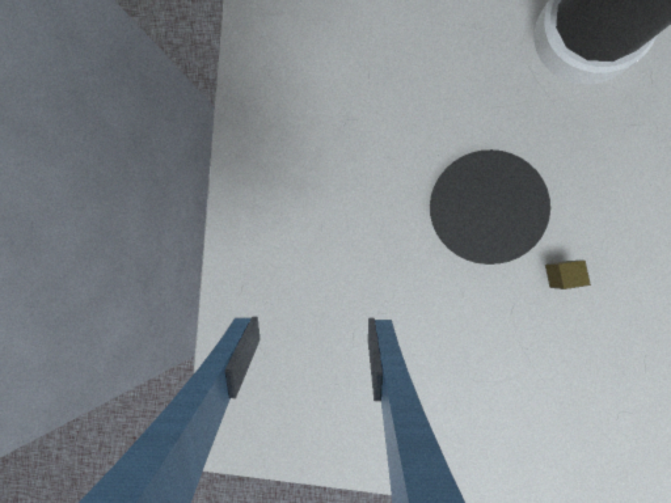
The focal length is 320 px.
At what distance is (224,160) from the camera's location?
31.0 centimetres

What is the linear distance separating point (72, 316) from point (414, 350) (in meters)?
0.397

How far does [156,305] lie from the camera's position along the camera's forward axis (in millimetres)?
542

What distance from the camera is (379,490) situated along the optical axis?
0.282 metres

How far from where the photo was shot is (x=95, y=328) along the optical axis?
1.374ft

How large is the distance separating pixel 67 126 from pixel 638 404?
62.3 cm

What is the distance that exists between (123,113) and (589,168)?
1.809 feet

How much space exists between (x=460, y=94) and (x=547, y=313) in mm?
208

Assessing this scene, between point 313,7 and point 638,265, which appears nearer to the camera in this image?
point 638,265

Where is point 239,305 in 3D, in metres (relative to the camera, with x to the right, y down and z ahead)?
(-0.090, 0.051, 0.302)

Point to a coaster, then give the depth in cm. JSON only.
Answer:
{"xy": [490, 207], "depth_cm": 28.2}

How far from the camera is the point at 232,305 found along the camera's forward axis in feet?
0.992

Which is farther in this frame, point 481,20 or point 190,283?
point 190,283

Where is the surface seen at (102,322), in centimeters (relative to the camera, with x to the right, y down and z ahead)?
(-31.1, 9.5, 43.1)

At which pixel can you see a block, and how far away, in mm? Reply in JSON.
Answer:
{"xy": [568, 274], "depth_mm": 258}

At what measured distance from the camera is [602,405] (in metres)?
0.270

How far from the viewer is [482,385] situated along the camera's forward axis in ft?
0.915

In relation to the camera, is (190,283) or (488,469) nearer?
(488,469)

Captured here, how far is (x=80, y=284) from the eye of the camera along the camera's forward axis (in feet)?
1.292
